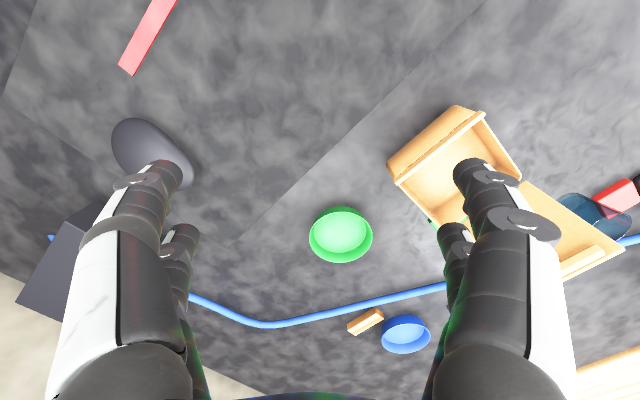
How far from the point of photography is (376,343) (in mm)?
638

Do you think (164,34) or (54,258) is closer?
(164,34)

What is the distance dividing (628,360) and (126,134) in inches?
46.34

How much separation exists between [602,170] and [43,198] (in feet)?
3.041

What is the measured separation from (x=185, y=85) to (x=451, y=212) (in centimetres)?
43.3

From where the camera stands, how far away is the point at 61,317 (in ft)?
1.541

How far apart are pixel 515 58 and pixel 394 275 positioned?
1.318 ft

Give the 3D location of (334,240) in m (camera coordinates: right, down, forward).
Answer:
(0.026, 0.074, 0.473)

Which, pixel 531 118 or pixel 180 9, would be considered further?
pixel 531 118

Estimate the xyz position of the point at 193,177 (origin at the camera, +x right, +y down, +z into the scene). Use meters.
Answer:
(-0.192, -0.034, 0.392)

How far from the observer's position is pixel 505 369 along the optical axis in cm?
3.9

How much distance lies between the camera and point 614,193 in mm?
420

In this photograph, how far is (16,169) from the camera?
0.416 m

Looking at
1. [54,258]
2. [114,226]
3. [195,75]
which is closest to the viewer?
[114,226]

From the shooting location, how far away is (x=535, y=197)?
33.7 cm

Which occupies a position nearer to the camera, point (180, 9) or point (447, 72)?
point (180, 9)

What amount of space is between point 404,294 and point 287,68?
1.545 ft

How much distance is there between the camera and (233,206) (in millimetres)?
443

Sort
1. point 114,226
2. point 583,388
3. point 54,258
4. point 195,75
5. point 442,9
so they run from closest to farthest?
point 114,226 → point 442,9 → point 195,75 → point 54,258 → point 583,388

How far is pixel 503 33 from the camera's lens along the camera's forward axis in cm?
32.7

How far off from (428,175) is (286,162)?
0.228m

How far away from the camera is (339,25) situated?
319mm

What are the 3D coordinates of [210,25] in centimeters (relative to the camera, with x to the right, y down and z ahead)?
(-13.5, -21.5, 31.9)
